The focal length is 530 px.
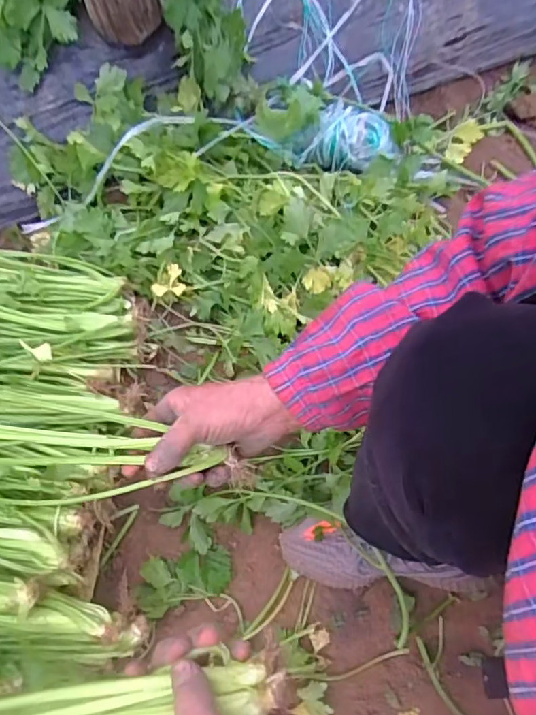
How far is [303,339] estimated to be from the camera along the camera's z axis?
1.359 feet

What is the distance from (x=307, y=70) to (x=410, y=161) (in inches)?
7.66

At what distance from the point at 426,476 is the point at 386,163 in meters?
0.616

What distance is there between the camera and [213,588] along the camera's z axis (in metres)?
0.592

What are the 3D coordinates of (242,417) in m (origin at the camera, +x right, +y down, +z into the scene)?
(-0.021, 0.052, 0.393)

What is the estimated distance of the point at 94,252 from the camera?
0.737 m

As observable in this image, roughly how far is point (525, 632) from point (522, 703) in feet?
0.127

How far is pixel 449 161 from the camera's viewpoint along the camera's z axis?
0.879 metres

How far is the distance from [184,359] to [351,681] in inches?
18.20

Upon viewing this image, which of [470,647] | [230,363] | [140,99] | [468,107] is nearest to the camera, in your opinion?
[470,647]

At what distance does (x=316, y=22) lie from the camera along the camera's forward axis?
87.4 centimetres

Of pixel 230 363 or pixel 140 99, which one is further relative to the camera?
pixel 140 99

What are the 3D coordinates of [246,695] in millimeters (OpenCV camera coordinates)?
(-13, 201, 273)

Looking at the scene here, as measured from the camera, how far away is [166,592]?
0.577m

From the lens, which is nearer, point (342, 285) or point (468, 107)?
point (342, 285)

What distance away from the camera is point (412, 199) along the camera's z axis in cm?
81.9

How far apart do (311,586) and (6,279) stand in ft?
1.788

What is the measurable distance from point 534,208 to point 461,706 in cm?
52.3

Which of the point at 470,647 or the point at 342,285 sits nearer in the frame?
the point at 470,647

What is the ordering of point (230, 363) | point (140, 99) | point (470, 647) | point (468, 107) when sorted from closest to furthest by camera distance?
point (470, 647) < point (230, 363) < point (140, 99) < point (468, 107)

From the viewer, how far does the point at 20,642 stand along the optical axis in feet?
1.692

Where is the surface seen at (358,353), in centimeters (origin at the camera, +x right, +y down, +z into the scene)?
(6.2, 0.5, 38.6)

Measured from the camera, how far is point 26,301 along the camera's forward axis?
2.249 ft
